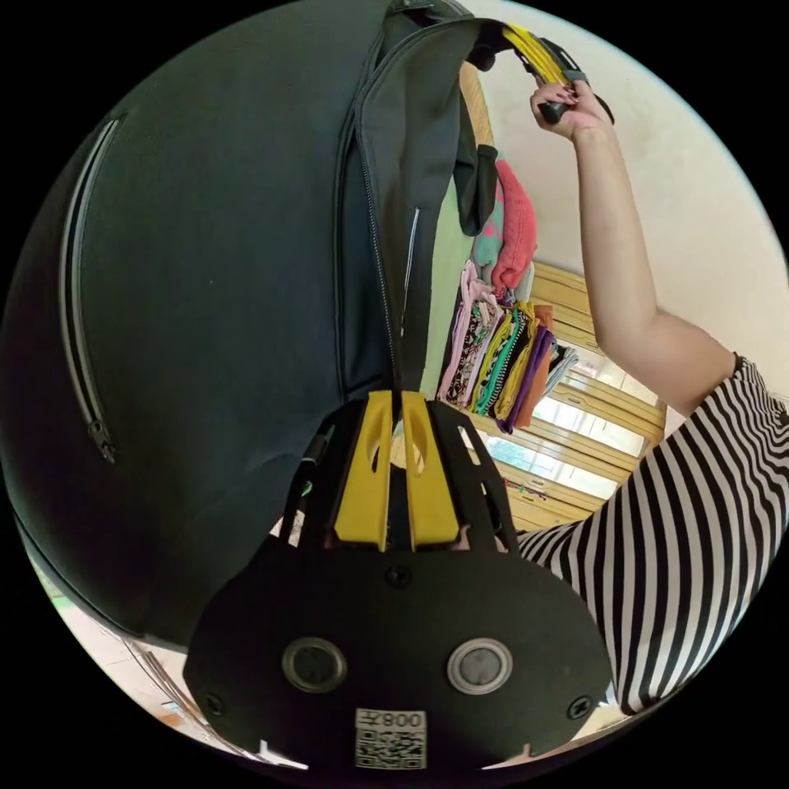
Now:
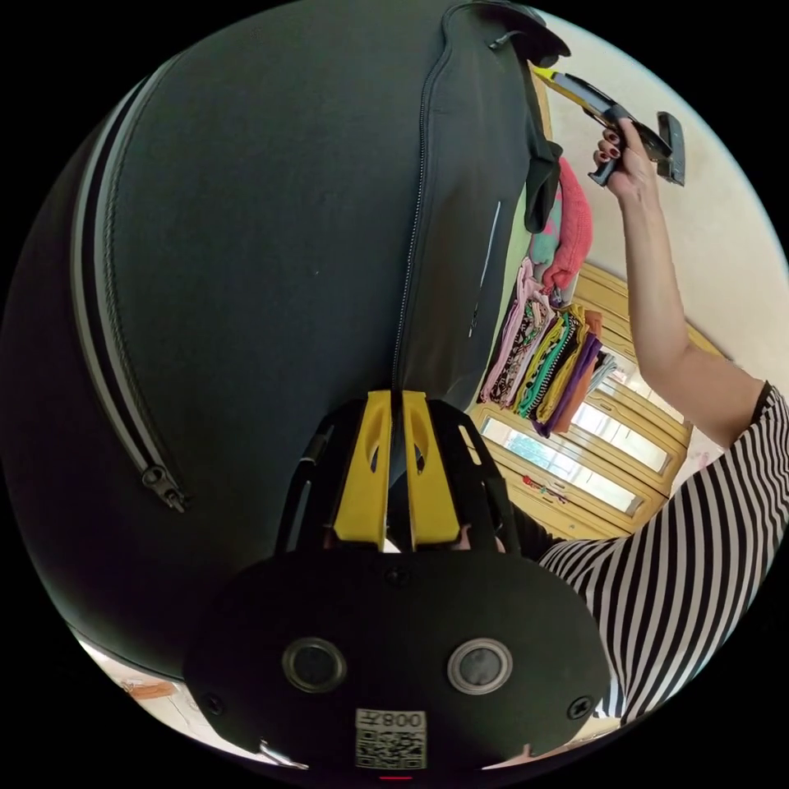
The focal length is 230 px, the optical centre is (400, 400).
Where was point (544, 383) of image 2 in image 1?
[499, 379]
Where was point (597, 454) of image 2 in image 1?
[577, 449]
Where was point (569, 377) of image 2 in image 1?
[524, 371]
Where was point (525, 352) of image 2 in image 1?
[477, 352]
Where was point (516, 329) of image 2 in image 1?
[465, 330]
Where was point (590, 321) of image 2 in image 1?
[540, 315]
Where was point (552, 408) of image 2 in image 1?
[511, 404]
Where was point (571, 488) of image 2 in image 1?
[554, 485]
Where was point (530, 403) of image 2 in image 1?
[487, 401]
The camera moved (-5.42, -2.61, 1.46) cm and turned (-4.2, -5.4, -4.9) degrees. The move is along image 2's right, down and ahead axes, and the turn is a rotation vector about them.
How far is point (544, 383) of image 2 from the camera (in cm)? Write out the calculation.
Same point in image 1: (499, 379)
Lens distortion: too large to triangulate
Depth by eye: about 53.0 cm
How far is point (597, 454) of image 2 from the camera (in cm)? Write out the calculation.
Same point in image 1: (577, 449)
Lens distortion: too large to triangulate
Depth by eye: about 103.1 cm
